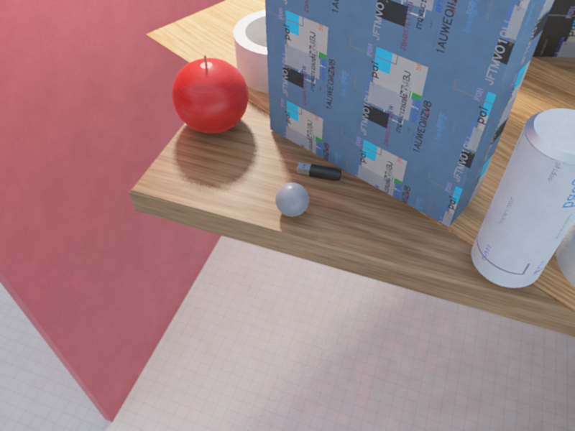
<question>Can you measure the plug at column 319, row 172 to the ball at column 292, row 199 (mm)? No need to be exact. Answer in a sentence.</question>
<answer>The distance of the plug at column 319, row 172 from the ball at column 292, row 199 is about 57 mm.</answer>
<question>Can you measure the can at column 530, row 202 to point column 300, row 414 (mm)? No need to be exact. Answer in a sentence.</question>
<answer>The distance of the can at column 530, row 202 from point column 300, row 414 is about 948 mm.</answer>
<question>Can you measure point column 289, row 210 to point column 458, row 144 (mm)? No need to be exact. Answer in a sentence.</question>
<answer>The distance of point column 289, row 210 from point column 458, row 144 is about 143 mm.</answer>
